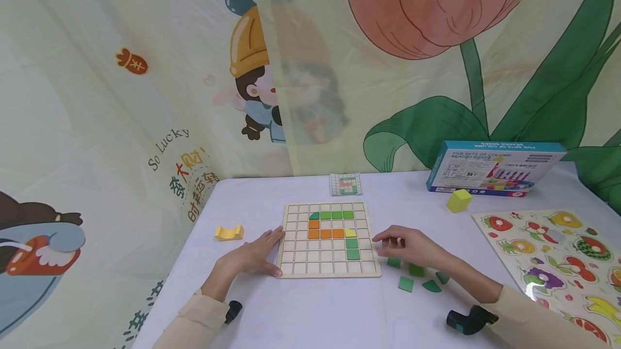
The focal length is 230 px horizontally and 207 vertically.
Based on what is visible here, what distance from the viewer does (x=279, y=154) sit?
67.0 cm

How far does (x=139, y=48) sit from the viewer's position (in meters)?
0.505

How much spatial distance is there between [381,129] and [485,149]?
228 millimetres

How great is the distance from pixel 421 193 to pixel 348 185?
7.72 inches

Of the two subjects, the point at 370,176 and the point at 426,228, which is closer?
the point at 426,228

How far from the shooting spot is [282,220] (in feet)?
1.955

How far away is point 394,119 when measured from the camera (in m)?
0.559

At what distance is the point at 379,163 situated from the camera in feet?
2.183

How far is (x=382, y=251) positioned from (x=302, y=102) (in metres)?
0.400

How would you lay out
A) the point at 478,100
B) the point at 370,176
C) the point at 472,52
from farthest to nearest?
1. the point at 370,176
2. the point at 478,100
3. the point at 472,52

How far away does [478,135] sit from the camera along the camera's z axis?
0.583m

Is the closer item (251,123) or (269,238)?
(269,238)

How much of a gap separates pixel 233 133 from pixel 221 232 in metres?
0.290

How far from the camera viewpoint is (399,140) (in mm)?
604

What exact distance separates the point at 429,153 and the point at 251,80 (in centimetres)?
50.3

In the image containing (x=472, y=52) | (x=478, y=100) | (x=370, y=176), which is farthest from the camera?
(x=370, y=176)

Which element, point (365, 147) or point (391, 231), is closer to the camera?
point (391, 231)

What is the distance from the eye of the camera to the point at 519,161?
1.627ft

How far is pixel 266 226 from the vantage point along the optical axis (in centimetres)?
58.6

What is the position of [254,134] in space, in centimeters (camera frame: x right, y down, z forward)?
(-15.6, -12.4, 62.5)

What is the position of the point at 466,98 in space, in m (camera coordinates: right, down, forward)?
(0.344, -0.190, 0.508)

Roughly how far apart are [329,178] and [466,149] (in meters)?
0.354

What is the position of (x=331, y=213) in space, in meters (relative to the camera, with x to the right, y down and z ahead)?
(0.053, 0.113, 0.596)
